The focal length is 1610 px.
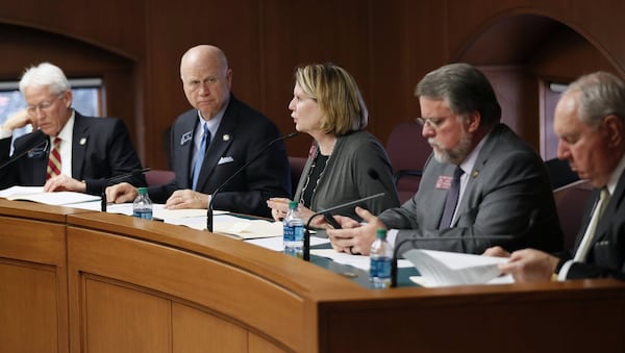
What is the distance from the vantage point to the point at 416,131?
426 inches

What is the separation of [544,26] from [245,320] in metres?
6.64

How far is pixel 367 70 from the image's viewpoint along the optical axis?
1307 cm

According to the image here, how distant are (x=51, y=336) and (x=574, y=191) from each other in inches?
83.4

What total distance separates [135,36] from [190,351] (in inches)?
275

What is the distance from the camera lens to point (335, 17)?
42.3 feet

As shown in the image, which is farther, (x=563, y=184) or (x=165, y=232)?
(x=563, y=184)

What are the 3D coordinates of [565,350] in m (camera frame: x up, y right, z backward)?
(-0.41, 0.60, -3.83)

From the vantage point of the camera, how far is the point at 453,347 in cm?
376

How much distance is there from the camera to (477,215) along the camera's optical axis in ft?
17.1

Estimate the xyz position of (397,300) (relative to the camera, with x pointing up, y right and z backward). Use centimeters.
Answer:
(-29, 20, -372)

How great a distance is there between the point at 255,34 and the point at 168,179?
4.38 metres

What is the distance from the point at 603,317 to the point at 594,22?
18.2 feet

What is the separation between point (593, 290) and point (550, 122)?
7.43 m

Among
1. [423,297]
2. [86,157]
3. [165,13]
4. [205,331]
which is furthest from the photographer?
[165,13]

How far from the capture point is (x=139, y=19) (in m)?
12.0

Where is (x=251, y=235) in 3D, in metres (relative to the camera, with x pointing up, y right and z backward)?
(-0.22, -0.22, -5.90)

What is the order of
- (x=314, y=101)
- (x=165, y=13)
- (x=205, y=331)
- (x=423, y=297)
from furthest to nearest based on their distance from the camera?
1. (x=165, y=13)
2. (x=314, y=101)
3. (x=205, y=331)
4. (x=423, y=297)

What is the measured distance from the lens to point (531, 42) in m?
11.2

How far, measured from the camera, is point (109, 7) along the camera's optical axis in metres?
11.8

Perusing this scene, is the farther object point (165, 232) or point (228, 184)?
point (228, 184)

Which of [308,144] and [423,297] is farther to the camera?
[308,144]

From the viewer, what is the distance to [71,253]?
6.14m
